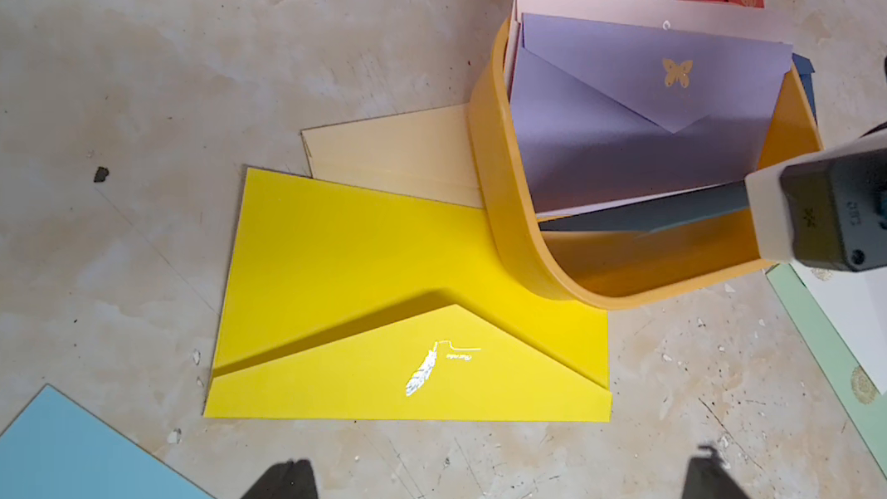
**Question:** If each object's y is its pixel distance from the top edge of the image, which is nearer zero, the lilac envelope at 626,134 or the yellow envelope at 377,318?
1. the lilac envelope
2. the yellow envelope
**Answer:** 1

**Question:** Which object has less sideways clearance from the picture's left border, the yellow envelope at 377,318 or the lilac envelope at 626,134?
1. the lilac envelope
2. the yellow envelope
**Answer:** 2

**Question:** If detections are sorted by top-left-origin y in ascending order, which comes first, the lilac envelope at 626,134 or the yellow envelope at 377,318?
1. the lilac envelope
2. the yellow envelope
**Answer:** 1

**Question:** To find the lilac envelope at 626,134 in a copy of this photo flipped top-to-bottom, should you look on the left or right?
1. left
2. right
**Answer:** 2

